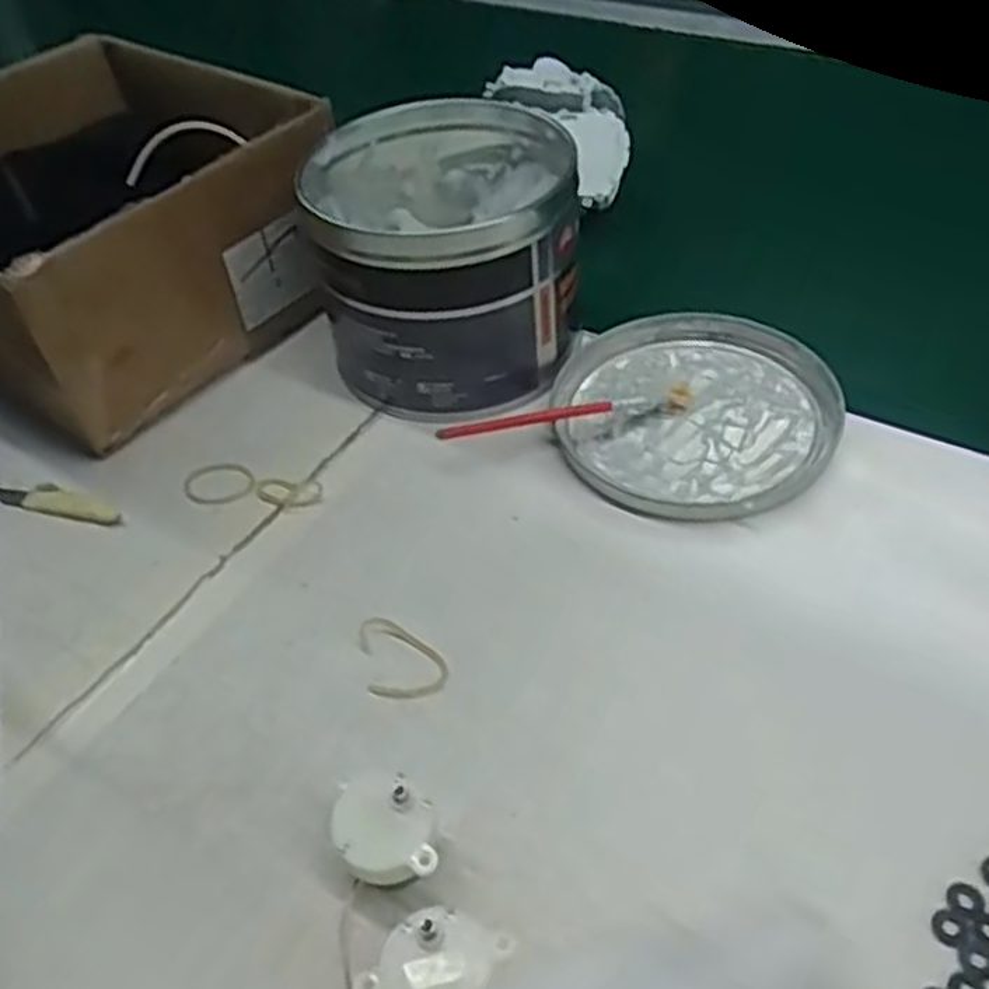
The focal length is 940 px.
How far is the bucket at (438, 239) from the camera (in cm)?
46.7
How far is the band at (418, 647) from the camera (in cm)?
36.0
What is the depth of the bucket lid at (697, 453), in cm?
44.4
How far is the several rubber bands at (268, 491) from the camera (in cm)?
43.5
